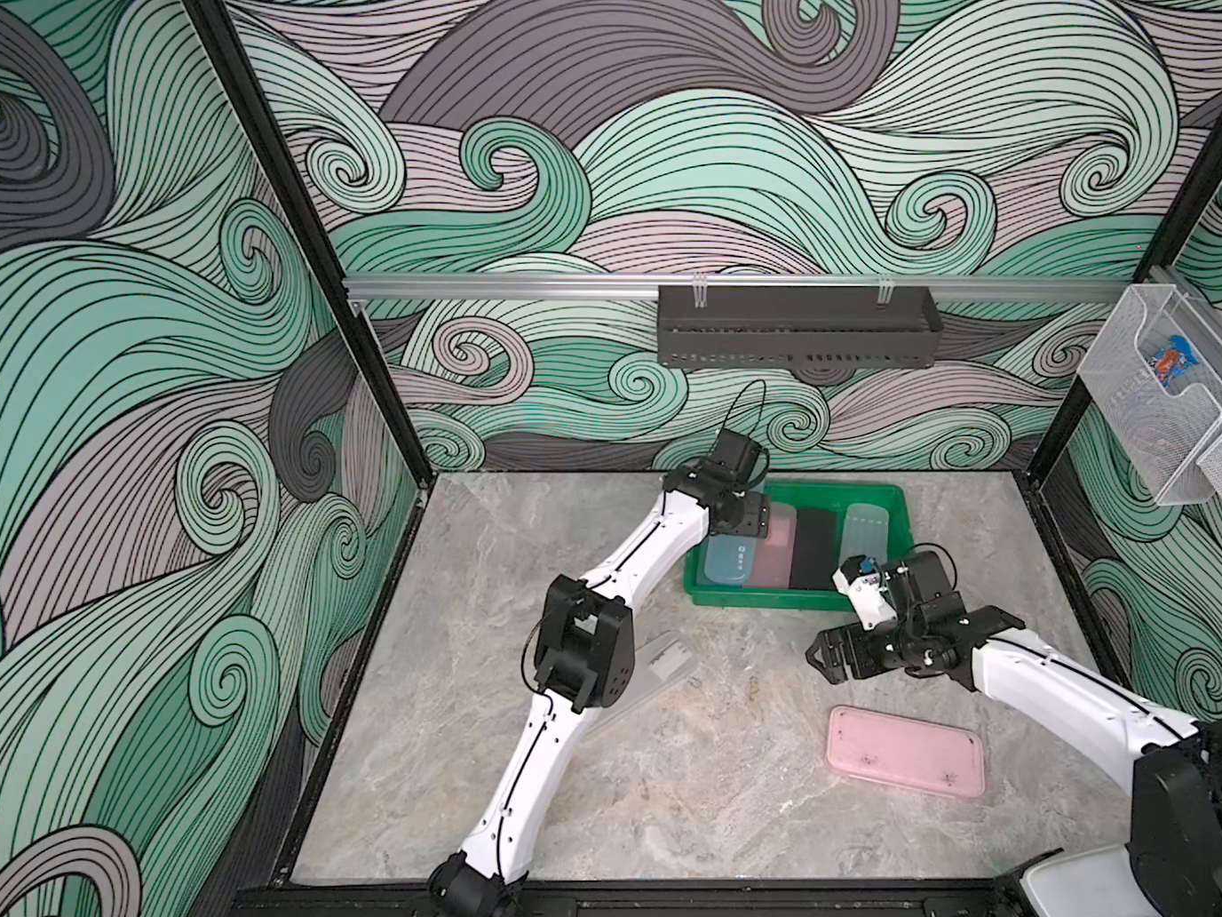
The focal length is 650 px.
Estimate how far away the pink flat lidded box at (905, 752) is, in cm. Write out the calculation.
Real size: about 21.4 cm
Edges: (823, 737), (987, 767)
Apparent size = sqrt((987 - 823)^2 + (767 - 737)^2) = 167 px
Depth = focal length * real size / apparent size = 650 * 21.4 / 167 = 83.3 cm
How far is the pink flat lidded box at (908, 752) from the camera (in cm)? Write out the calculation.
Real size: about 9.4 cm
Edges: (901, 786), (914, 718)
Apparent size = sqrt((914 - 901)^2 + (786 - 718)^2) = 69 px
Depth = focal length * real size / apparent size = 650 * 9.4 / 69 = 88.6 cm
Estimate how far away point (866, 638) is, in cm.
79.2
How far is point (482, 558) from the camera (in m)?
1.11
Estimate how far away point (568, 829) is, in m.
0.83
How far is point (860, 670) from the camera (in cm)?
77.8
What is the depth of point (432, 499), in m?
1.20
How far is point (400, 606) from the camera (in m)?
1.04
